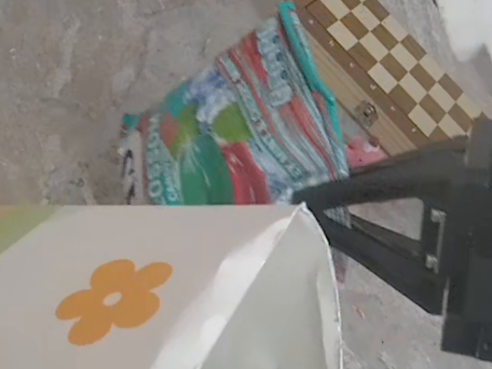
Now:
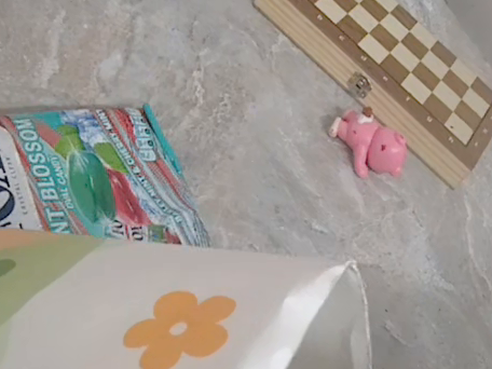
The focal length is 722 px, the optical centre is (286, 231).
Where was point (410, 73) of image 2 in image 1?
[417, 105]
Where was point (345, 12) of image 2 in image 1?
[356, 39]
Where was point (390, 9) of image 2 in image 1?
[400, 38]
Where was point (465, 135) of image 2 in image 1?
hidden
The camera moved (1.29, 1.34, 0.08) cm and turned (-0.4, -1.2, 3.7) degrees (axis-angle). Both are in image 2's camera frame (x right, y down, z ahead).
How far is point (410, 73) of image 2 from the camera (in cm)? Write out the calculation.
Same point in image 1: (417, 105)
Lens distortion: small, but non-square pixels can throw off triangulation
Estimated depth: about 66.7 cm
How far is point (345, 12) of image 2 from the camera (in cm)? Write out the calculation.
Same point in image 1: (356, 39)
Lens distortion: small, but non-square pixels can throw off triangulation
Estimated depth: about 67.0 cm
